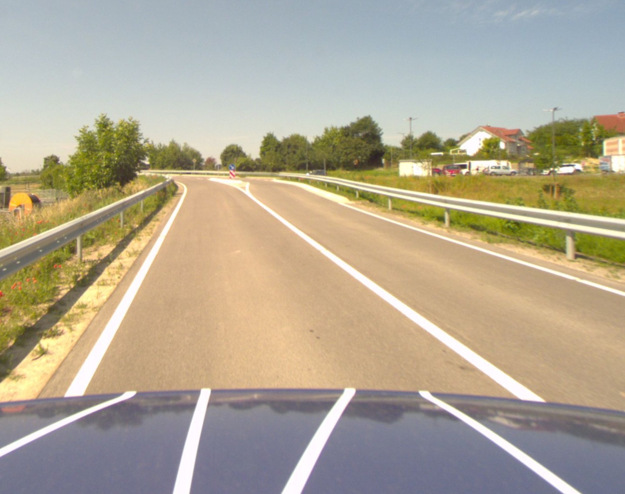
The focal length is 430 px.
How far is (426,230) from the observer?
12335 mm

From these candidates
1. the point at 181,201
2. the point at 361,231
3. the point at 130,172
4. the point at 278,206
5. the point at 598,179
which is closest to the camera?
the point at 361,231

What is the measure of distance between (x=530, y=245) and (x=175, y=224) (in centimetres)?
849

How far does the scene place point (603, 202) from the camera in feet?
144

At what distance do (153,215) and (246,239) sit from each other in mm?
5881

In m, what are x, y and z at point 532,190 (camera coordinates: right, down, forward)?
(19.82, -5.69, 46.45)

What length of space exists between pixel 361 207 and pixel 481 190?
106 ft

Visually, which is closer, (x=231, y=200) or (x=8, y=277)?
(x=8, y=277)

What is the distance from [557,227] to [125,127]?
19.3 metres

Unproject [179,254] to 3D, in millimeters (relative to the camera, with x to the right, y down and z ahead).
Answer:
(-2567, 199, 7919)

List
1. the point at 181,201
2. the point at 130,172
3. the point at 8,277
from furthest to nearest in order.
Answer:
the point at 130,172
the point at 181,201
the point at 8,277

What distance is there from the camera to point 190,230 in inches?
426

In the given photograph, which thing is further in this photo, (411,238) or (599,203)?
(599,203)

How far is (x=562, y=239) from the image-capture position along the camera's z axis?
9895 millimetres

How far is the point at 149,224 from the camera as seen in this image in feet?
39.8

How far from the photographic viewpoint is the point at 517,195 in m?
45.7

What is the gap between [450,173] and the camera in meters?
50.0

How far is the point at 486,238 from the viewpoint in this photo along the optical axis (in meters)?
11.2

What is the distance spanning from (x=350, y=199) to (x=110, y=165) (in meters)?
11.8

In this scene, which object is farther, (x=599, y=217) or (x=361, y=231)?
(x=599, y=217)

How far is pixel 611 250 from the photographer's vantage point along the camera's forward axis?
8.87m

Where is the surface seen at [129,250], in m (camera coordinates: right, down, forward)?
(-3.87, 0.14, 8.51)

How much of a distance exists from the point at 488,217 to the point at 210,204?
34.6ft
